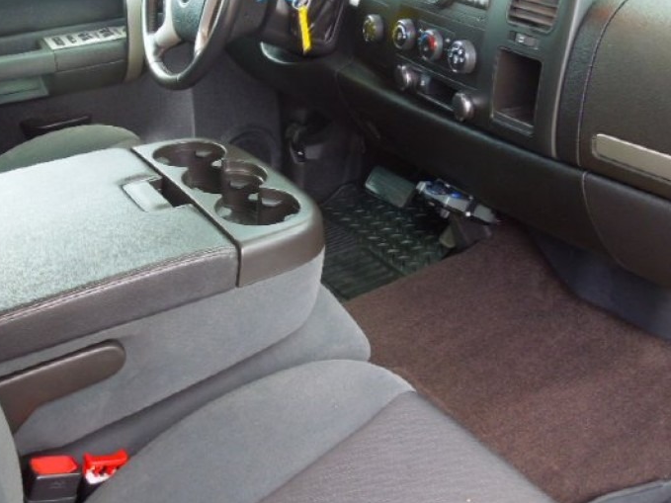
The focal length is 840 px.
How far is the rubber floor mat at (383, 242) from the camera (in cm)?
207.6
